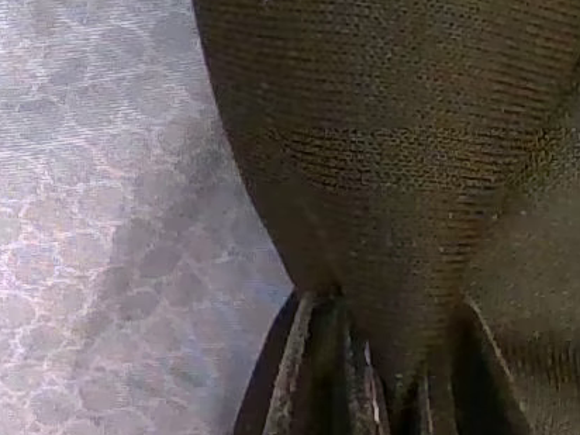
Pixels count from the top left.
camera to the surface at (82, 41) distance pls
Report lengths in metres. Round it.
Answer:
0.13 m
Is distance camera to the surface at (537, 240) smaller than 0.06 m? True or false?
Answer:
false
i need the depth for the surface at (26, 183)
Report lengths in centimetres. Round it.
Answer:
14 cm
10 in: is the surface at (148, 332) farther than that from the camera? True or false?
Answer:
false
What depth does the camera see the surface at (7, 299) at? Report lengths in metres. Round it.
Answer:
0.14 m
